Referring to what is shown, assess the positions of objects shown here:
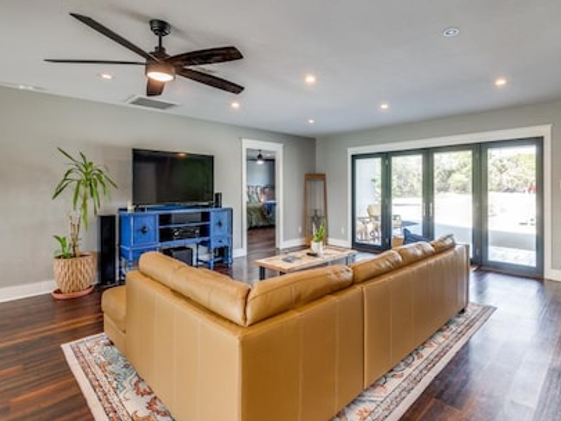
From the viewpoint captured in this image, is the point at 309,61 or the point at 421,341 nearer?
the point at 421,341

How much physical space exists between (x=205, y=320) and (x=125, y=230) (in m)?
3.65

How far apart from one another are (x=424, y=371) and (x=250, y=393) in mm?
1487

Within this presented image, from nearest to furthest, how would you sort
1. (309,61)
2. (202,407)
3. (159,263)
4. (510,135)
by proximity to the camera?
(202,407)
(159,263)
(309,61)
(510,135)

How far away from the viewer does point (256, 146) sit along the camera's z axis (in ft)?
21.4

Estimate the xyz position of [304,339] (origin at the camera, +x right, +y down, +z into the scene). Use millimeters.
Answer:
(133, 598, 1513)

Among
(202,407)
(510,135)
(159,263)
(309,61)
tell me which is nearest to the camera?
(202,407)

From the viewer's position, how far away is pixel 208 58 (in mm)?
2369

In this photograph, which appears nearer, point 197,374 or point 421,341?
point 197,374

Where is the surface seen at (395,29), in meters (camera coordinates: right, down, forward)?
(0.90, -1.39, 2.23)

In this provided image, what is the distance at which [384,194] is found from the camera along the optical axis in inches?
238

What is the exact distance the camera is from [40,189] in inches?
179

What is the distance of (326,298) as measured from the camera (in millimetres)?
1689

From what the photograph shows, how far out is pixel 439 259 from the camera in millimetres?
2543

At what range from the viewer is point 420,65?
2872mm

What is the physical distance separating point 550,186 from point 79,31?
5.59 meters

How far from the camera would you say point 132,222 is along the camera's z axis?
4.69 m

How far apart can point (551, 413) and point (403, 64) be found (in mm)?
2898

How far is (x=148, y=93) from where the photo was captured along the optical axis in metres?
2.93

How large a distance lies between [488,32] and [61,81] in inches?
174

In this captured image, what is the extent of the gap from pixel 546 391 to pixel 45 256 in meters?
5.44

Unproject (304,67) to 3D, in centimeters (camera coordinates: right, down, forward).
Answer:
(27, -145, 307)

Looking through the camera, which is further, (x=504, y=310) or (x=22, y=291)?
(x=22, y=291)
